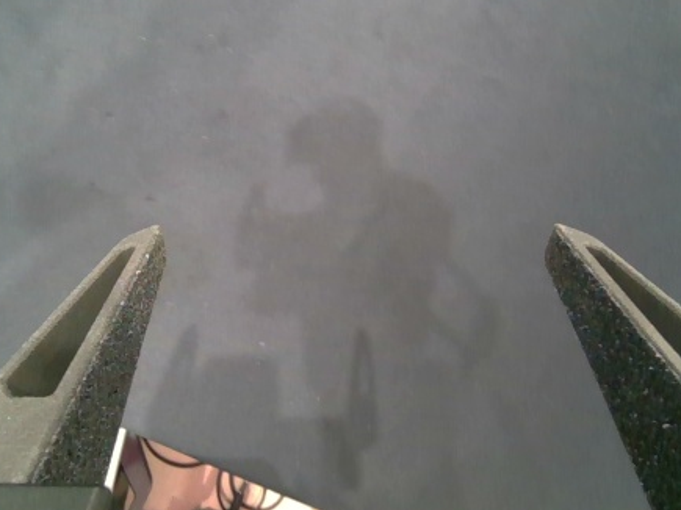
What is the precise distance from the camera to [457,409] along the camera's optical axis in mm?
315

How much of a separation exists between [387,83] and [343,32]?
0.146 ft

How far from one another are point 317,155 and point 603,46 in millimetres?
228

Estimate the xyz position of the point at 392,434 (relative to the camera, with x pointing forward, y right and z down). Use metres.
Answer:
(0.304, 0.030, 0.107)

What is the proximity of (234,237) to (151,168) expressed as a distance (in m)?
0.064

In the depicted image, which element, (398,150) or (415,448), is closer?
(415,448)

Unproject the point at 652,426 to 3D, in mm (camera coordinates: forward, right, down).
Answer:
(89, 53, 29)

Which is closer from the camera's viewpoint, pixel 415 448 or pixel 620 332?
pixel 620 332

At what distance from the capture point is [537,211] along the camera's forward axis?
346 millimetres

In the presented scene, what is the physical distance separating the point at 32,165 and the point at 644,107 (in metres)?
0.408

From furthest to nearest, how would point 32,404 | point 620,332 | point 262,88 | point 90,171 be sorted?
point 262,88, point 90,171, point 620,332, point 32,404

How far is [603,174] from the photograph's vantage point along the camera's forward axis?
360mm

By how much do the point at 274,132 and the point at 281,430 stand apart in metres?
0.181

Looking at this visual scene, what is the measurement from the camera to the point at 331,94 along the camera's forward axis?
12.89 inches

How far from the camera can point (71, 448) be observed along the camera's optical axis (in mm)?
73

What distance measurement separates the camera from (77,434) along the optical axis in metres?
0.075

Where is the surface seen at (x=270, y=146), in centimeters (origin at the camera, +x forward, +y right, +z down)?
(31.4, -4.4, -6.7)

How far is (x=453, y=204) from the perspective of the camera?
334mm

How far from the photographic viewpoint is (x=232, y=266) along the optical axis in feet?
0.981

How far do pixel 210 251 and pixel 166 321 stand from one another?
0.157 ft

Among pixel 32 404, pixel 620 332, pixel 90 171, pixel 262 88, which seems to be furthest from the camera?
pixel 262 88

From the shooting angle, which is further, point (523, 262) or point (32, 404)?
point (523, 262)

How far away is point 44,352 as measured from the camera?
8.3 centimetres
